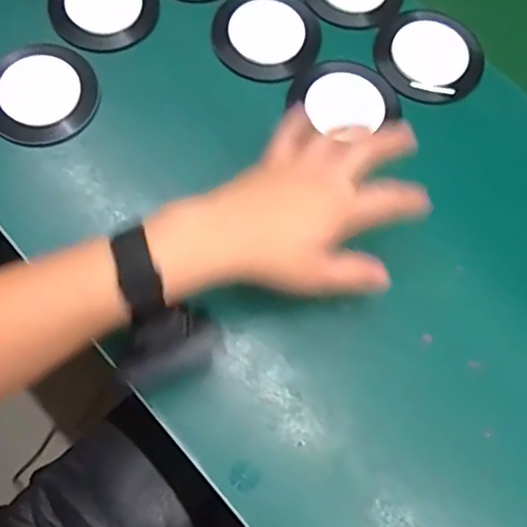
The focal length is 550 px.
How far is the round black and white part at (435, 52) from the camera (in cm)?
50.6
